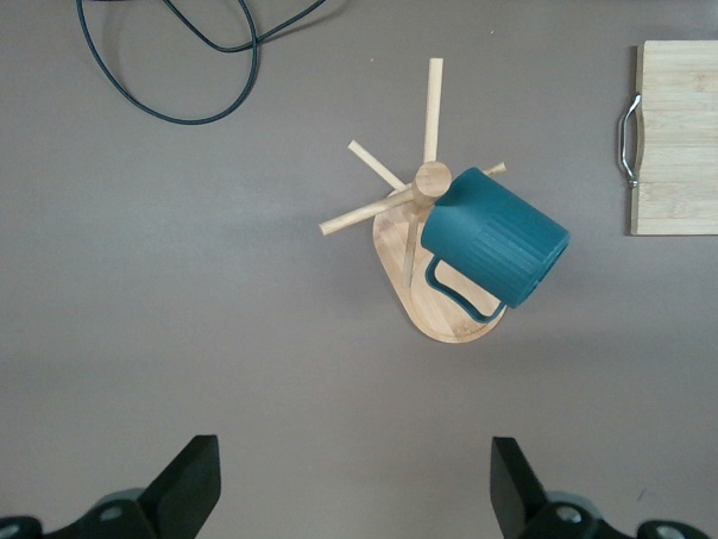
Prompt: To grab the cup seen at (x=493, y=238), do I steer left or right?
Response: Right

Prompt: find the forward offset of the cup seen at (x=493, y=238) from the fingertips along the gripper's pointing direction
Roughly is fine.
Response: 184 millimeters

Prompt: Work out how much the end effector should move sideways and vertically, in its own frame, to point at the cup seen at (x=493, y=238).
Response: Right 91 millimeters, up 85 millimeters

